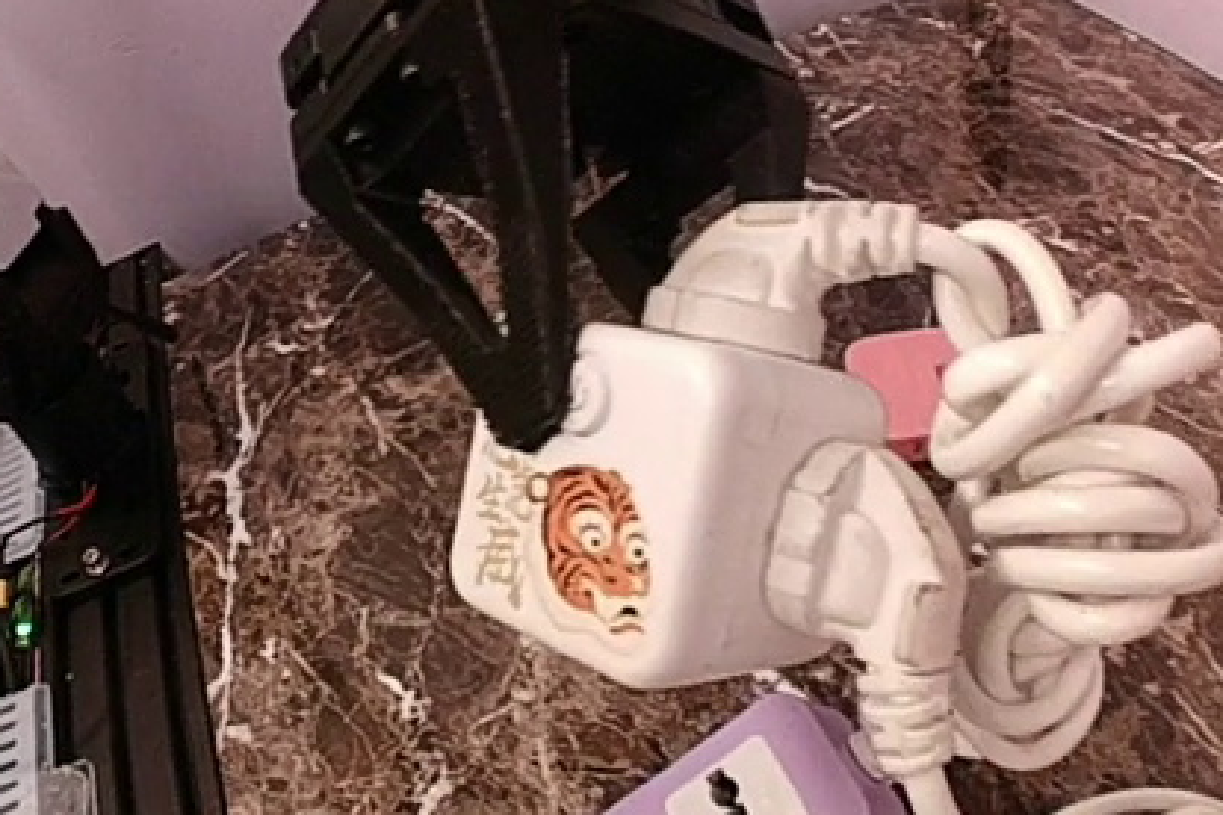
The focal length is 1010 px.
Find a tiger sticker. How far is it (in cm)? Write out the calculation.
Location: (592, 532)
Edge pixels: (577, 463), (611, 634)
Size in pixels = sqrt((611 - 577)**2 + (634 - 463)**2) = 174 px
Real size ~ 2.8 cm
Depth = focal length * real size / size in pixels = 1010 * 2.8 / 174 = 16.3 cm
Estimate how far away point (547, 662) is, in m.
0.386
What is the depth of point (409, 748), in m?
0.372
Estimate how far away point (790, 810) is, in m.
0.234
